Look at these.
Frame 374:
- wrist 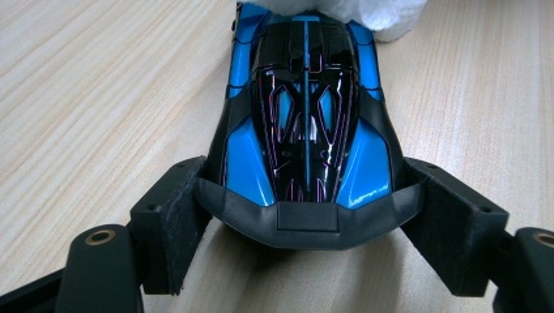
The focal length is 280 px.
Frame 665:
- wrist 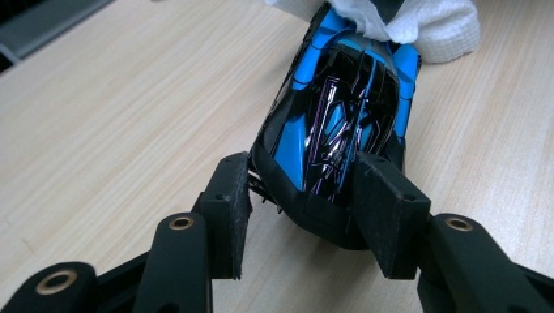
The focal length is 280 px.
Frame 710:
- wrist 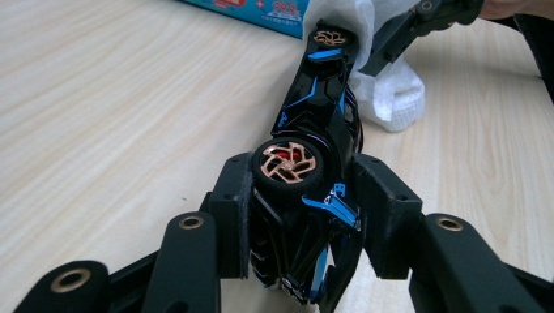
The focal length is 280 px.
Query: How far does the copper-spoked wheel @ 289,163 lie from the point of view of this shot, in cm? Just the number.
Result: 9.3
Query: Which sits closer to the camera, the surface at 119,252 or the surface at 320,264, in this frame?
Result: surface at 320,264
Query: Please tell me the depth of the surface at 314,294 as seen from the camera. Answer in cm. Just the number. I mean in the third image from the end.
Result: 10.1
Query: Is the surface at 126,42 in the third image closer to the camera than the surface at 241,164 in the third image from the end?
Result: nope
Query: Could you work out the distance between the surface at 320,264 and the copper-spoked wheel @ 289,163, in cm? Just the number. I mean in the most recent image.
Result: 3.2
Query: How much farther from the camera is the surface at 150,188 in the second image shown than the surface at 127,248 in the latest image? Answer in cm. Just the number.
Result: 4.6
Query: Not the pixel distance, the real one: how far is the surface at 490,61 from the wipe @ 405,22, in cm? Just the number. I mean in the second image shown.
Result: 6.6
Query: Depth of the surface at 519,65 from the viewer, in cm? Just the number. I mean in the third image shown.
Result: 30.7
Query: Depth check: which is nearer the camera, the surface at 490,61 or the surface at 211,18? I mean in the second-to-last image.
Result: surface at 490,61
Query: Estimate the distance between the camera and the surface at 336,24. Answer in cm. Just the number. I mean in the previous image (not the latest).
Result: 13.6
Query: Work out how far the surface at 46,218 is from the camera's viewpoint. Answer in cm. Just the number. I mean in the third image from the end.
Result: 11.6
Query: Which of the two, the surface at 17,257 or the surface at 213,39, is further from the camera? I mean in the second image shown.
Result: surface at 213,39
